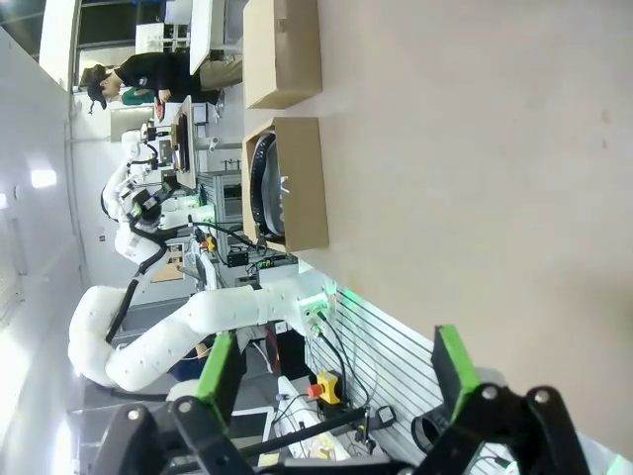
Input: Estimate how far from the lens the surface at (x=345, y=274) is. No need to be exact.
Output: 63 centimetres
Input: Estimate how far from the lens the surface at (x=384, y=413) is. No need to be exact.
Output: 78 centimetres
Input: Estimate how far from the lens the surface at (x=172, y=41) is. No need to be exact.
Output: 397 centimetres
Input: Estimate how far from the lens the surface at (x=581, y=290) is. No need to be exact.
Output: 25 centimetres
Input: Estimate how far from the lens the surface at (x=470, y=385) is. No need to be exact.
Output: 10 centimetres
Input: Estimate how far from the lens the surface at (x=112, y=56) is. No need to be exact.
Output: 410 centimetres
